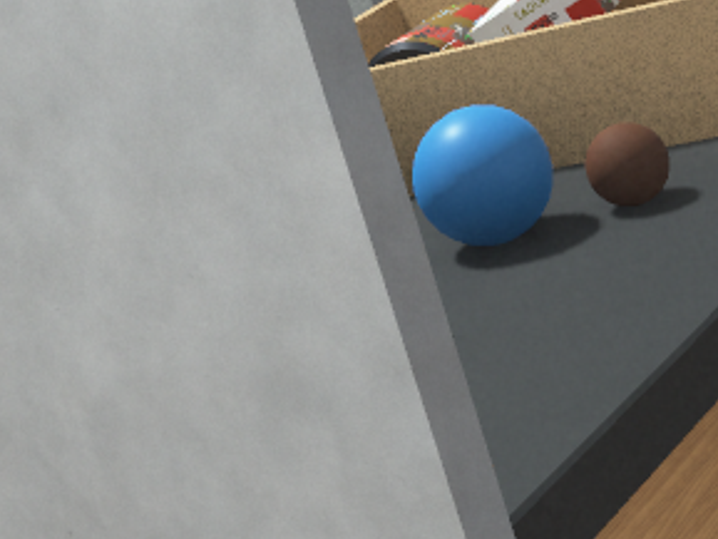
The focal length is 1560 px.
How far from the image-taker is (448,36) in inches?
36.81

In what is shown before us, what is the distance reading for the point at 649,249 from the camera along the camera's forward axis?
664 millimetres

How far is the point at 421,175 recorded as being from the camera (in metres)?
0.720

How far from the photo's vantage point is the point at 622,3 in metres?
1.090

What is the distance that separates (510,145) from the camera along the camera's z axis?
0.706 metres

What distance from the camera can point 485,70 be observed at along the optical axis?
0.838m

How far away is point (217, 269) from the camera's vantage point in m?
0.453
